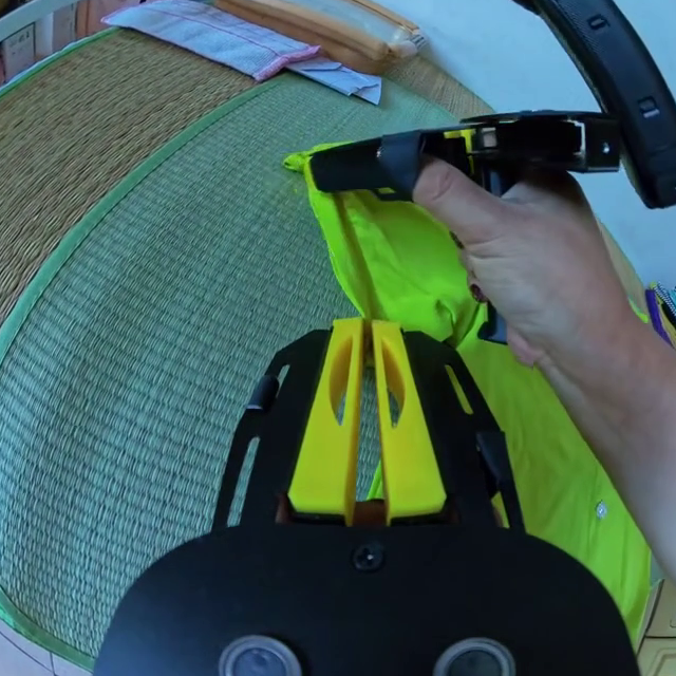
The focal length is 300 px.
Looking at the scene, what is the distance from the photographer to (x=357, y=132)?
312 millimetres

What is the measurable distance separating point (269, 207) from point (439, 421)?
0.217 m

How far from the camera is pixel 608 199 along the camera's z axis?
0.641 m

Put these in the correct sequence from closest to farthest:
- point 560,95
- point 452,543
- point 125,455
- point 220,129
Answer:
point 452,543 → point 125,455 → point 220,129 → point 560,95

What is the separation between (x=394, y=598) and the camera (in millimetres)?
40

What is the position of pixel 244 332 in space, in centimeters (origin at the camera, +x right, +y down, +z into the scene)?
(-6.1, -0.4, 19.1)

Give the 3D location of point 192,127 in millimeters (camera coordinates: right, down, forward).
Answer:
(-144, -198, 226)

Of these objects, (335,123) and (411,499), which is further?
(335,123)

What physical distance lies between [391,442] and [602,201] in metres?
1.122

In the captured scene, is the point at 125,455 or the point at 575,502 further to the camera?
the point at 575,502

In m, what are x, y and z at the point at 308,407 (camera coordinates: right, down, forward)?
(-0.009, 0.020, 0.085)

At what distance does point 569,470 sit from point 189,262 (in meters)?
0.429

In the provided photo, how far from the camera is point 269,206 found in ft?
0.752

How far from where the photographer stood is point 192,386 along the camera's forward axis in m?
0.168

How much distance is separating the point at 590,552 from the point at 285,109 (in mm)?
672

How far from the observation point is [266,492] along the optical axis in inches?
2.52

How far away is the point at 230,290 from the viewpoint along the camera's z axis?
0.642 ft

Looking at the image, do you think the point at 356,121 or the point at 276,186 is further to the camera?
the point at 356,121

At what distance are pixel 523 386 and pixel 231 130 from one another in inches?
15.26

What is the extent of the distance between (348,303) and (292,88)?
12.16 inches

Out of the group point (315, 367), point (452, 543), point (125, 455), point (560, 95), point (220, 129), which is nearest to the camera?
point (452, 543)

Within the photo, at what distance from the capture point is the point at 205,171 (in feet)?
0.711

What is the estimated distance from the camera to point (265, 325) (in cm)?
19.8
